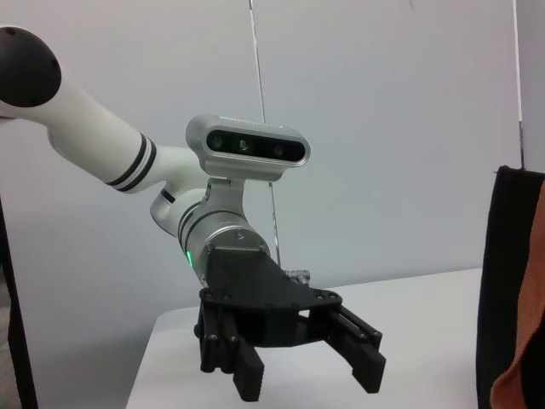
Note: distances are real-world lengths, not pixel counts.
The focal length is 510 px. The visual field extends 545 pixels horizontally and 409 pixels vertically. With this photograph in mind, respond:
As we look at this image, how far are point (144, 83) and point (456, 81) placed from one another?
0.474 meters

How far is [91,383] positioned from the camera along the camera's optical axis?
0.803 m

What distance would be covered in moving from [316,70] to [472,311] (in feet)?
1.330

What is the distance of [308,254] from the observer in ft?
2.677

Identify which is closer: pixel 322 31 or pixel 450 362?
pixel 450 362

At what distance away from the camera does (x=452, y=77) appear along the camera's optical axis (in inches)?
31.62

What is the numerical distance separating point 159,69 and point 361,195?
359 millimetres

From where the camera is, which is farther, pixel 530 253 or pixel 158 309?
pixel 158 309

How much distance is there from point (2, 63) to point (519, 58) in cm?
72.3

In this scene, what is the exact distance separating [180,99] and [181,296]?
0.301 m

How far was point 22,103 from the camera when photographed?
0.413m

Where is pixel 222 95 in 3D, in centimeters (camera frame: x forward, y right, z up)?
(76.9, -8.3, 16.5)

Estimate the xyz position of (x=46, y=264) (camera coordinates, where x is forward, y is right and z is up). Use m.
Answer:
(0.772, -0.344, -0.087)

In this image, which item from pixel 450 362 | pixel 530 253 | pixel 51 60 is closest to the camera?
pixel 530 253

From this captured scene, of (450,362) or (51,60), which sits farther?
(450,362)

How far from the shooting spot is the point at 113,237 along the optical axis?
77.7 cm

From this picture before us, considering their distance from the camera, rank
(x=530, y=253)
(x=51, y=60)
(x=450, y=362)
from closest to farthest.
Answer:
1. (x=530, y=253)
2. (x=51, y=60)
3. (x=450, y=362)

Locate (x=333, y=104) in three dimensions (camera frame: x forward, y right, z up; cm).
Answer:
(79.0, 8.4, 15.5)

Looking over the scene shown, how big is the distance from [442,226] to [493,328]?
1.670 ft

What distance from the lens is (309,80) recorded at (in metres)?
0.781

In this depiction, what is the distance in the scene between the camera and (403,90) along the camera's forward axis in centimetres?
79.9

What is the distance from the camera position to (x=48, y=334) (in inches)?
30.93

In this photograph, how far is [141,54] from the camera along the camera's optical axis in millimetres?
749
